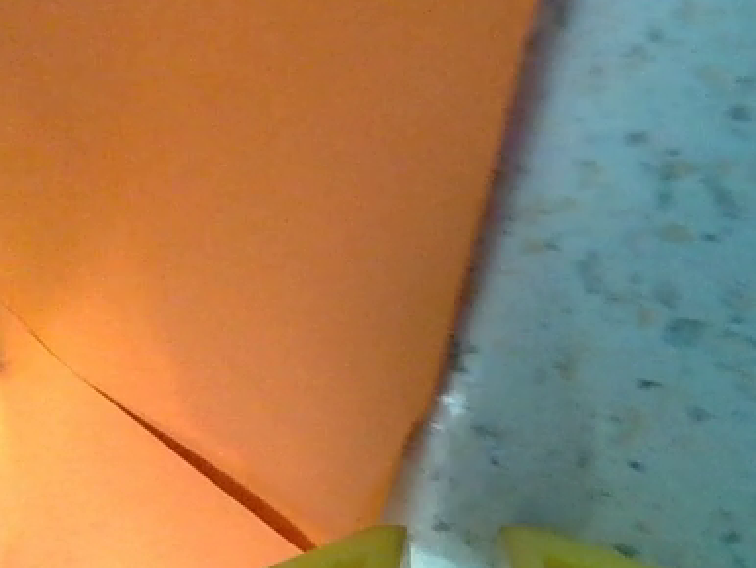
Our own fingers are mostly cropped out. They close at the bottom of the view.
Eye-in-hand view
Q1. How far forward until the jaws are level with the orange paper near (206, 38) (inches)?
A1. roughly 1.1 in

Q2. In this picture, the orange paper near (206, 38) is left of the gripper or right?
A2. left

